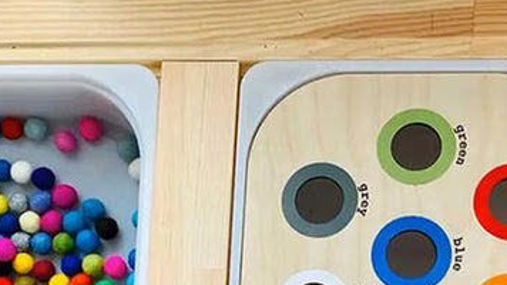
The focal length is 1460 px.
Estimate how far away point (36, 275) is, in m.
1.418
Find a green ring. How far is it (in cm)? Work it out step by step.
Pixel: (416, 120)
Edge pixels: (380, 163), (452, 127)
Apparent span = sqrt((452 - 380)^2 + (163 - 127)^2) = 80 px
Actual span: about 6.7 cm
Distance from the camera = focal length * actual span / apparent span = 1460 * 6.7 / 80 = 122.3 cm
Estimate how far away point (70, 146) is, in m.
1.422
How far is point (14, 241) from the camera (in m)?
1.421
